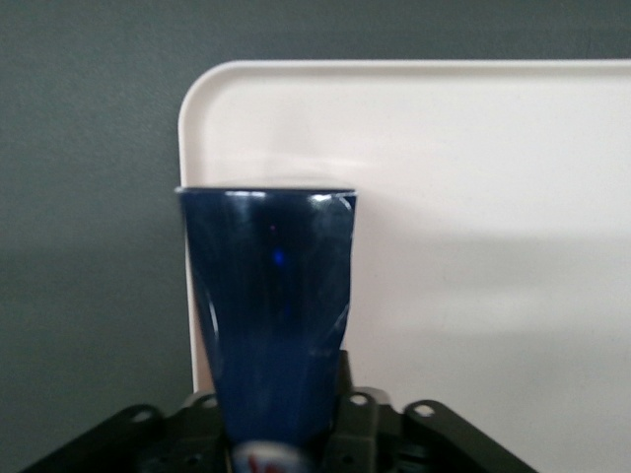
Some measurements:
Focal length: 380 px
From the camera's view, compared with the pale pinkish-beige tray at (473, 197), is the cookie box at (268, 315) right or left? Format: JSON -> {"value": "left"}
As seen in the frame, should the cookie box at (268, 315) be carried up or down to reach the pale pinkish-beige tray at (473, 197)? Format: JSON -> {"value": "up"}
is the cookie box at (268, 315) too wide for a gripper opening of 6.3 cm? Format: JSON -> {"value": false}
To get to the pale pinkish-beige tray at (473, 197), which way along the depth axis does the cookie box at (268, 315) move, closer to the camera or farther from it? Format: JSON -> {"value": "farther"}
